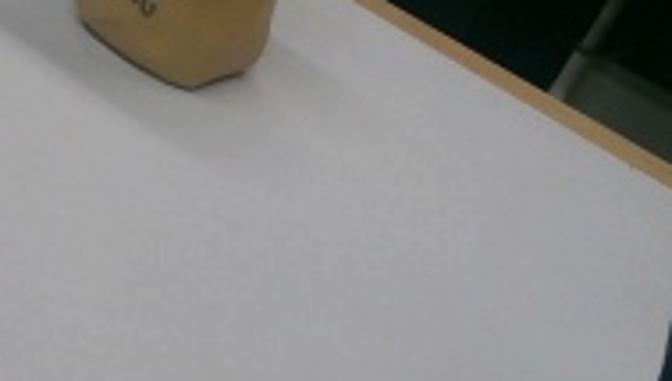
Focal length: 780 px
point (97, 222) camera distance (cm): 23.1
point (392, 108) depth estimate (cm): 38.3
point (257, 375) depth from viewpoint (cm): 20.6
